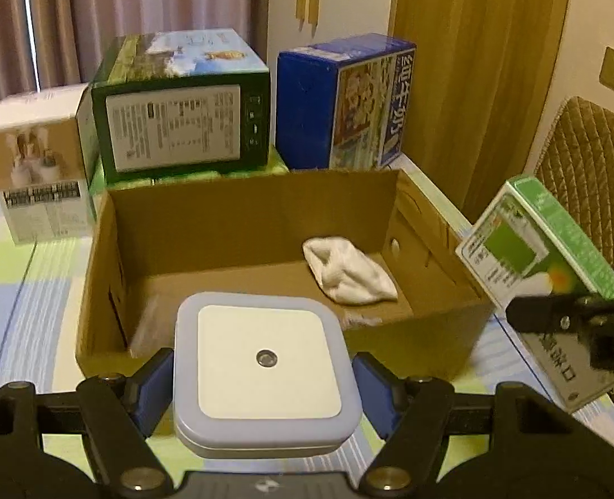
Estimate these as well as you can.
Estimate depth: the spot at pixel (x=128, y=126). (in millimetres) No need to be exact.
=> The spot at pixel (x=128, y=126) sits about 426mm away.
So how far away from us is the spot at pixel (x=290, y=53) in this picture? (in millimetres) No need to be exact.
=> 504mm from the camera.
How much distance separates the camera from the spot at pixel (x=16, y=30)? (in millimetres) No need to be exact.
=> The camera is 996mm from the spot at pixel (x=16, y=30).
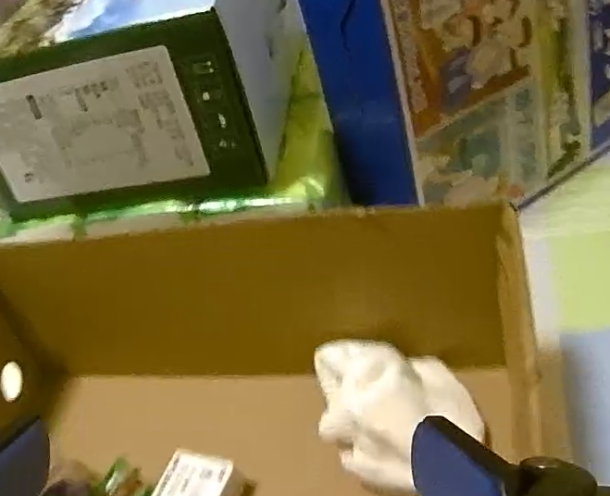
Estimate depth: the spot at pixel (x=238, y=138). (in millimetres) No need to be exact.
=> The spot at pixel (x=238, y=138) sits about 419mm away.
So how far away from us is the spot at pixel (x=446, y=121) in this picture? (in millimetres) No need to be exact.
=> 439mm from the camera.
How much distance separates the camera from the spot at pixel (x=107, y=305)? (in millimetres) No need to be exact.
=> The camera is 423mm from the spot at pixel (x=107, y=305).
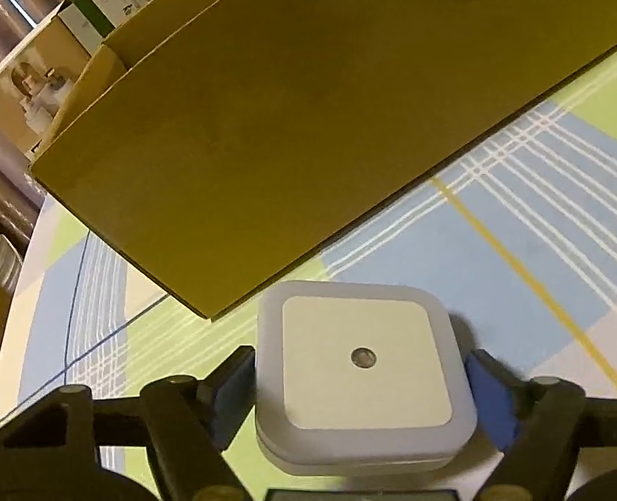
Estimate depth: the spot at pixel (x=547, y=351). (in millimetres) No need to be exact.
=> The spot at pixel (x=547, y=351) sits about 152mm away.
So how far away from us is the spot at pixel (x=53, y=218) in this picture? (in millimetres) No need to be exact.
=> 571mm from the camera.
How much distance separates the camera from the spot at pixel (x=496, y=420)? (in millimetres) No need to be exact.
=> The camera is 110mm from the spot at pixel (x=496, y=420).
